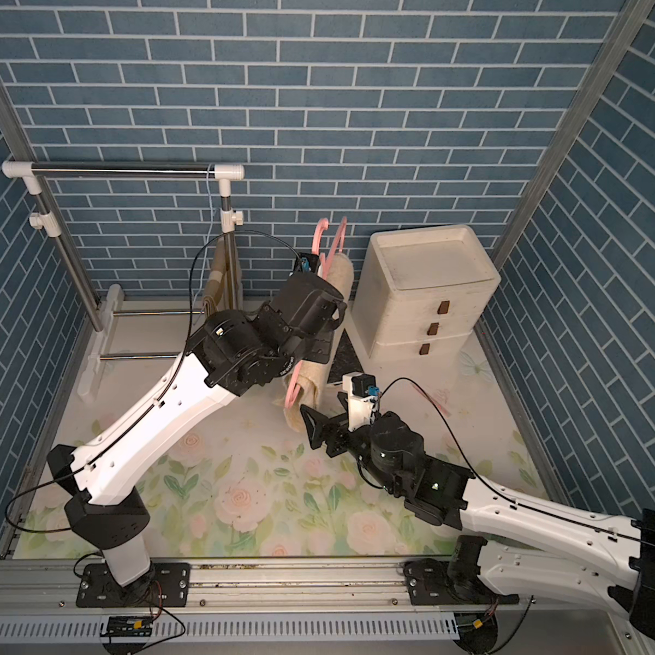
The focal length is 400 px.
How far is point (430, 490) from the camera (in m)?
0.564
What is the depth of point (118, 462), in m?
0.408
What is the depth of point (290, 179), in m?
0.973
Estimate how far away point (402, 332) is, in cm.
101.4
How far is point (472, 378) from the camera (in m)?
1.063
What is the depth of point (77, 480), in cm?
41.4
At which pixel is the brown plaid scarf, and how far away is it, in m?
(226, 275), 0.939 m
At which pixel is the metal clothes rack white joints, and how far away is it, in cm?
(103, 319), 112.9 cm
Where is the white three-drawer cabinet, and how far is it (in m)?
(421, 293), 0.909 m
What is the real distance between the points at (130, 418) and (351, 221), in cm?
83.3
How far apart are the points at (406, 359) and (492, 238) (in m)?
0.415
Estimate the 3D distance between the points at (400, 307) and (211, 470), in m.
0.570
